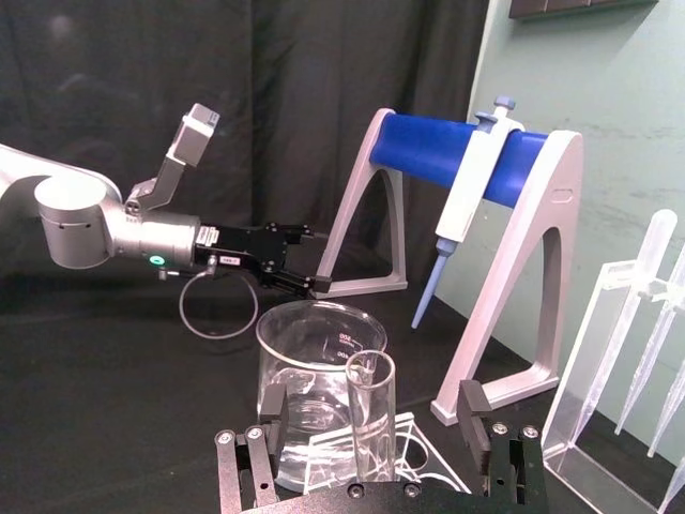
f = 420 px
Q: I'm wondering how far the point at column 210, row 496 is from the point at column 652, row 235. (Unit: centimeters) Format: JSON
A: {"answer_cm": 36.8}
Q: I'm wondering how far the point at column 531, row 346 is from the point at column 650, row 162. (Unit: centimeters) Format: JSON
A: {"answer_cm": 42.1}
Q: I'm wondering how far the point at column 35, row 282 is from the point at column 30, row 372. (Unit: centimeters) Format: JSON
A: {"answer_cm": 21.3}
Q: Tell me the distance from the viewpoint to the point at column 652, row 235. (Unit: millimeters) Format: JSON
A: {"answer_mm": 291}
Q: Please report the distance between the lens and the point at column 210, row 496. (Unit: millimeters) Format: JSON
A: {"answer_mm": 310}
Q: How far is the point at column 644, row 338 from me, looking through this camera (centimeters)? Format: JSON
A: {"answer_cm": 68.8}
